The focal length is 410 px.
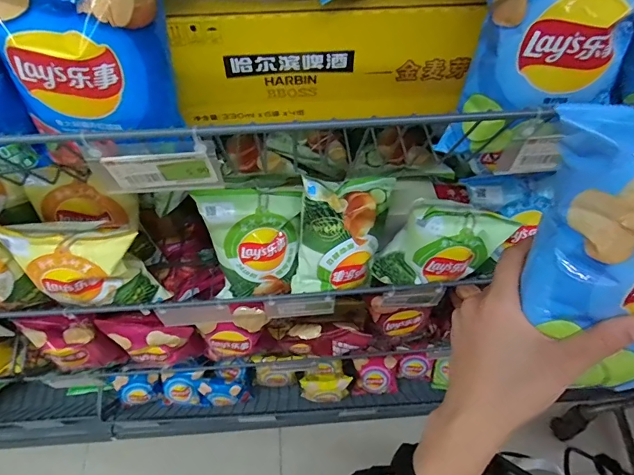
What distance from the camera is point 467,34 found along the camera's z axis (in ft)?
1.284

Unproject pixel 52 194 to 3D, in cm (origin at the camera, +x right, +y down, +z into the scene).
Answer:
(-35.4, -5.7, 54.9)

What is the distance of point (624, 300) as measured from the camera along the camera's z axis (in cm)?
23.9

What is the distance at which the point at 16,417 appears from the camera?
107.4 cm

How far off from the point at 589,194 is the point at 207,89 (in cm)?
34.5

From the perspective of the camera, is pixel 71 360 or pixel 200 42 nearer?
pixel 200 42

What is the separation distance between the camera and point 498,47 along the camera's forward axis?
33.7 centimetres

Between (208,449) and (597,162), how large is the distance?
125.5 centimetres

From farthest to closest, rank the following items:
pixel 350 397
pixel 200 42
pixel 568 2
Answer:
pixel 350 397 > pixel 200 42 > pixel 568 2

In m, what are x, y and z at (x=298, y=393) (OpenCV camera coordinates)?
(-0.050, 0.427, 1.126)

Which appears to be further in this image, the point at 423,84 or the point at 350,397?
the point at 350,397

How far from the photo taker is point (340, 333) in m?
0.743

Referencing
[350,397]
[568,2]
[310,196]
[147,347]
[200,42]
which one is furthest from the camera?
[350,397]

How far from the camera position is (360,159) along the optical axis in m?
0.639

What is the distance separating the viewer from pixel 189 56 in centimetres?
38.4

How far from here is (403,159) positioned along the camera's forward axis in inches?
24.88

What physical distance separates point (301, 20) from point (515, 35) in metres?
0.179

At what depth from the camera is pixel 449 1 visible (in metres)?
0.382

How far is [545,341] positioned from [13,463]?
1.419 meters

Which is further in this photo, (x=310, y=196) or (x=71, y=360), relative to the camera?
(x=71, y=360)

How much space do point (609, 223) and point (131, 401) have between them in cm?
114.6

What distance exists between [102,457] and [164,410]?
0.264 metres

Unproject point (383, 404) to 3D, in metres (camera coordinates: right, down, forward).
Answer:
(0.177, 0.448, 1.101)
